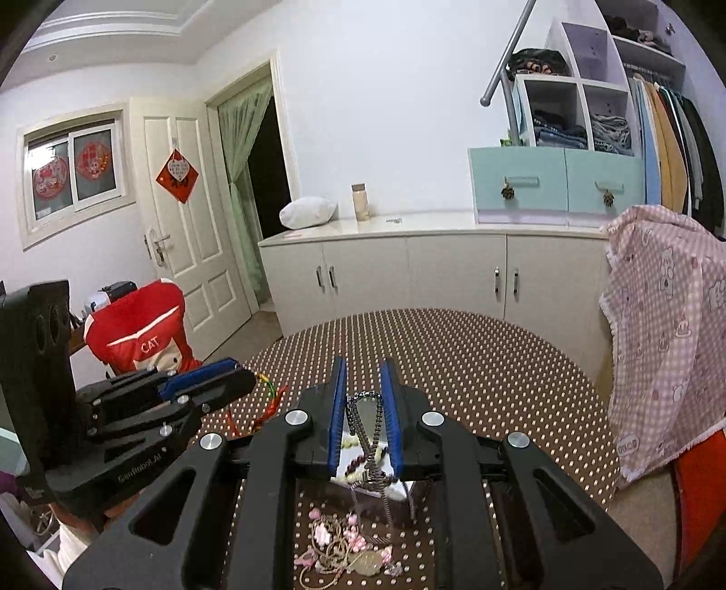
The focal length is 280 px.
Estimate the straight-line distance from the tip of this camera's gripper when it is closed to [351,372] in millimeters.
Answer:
285

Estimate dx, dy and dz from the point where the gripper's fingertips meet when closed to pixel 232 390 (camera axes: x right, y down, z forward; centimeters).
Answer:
(-7.8, 2.0, 1.8)

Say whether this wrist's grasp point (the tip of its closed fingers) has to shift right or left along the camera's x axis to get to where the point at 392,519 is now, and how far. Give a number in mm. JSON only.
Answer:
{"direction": "right", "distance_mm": 23}

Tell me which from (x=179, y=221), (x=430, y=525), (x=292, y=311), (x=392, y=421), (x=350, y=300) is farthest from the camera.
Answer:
(x=179, y=221)

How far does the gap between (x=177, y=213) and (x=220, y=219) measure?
0.458 m

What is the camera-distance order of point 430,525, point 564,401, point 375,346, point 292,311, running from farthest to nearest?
1. point 292,311
2. point 375,346
3. point 564,401
4. point 430,525

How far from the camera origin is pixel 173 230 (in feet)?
5.050

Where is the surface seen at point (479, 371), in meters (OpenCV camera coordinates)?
(0.162, 0.104, 0.354)

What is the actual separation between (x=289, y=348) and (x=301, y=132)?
1.492m

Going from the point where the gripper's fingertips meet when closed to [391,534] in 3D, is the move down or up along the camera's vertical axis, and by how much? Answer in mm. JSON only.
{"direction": "down", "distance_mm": 168}

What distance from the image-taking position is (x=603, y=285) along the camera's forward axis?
72.3 cm

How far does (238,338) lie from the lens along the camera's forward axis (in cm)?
203.4

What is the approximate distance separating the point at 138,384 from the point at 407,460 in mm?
174

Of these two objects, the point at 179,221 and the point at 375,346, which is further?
the point at 179,221

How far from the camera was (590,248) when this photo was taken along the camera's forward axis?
707 millimetres

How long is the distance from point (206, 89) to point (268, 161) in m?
0.921

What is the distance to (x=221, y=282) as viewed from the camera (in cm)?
202.9

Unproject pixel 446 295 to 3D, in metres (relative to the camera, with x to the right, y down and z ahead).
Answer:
(0.316, -0.003, 1.025)

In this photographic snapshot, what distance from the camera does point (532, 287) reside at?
2.826 feet

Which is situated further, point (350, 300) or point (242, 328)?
point (242, 328)

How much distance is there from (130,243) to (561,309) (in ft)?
7.363

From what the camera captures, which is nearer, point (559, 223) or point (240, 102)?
point (559, 223)

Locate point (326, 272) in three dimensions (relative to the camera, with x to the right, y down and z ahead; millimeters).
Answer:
(-157, -105, 1219)

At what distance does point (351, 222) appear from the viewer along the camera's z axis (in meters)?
1.413

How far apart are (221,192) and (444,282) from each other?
1934 millimetres

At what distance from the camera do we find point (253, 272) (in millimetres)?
2410

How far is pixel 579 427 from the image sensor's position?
216 mm
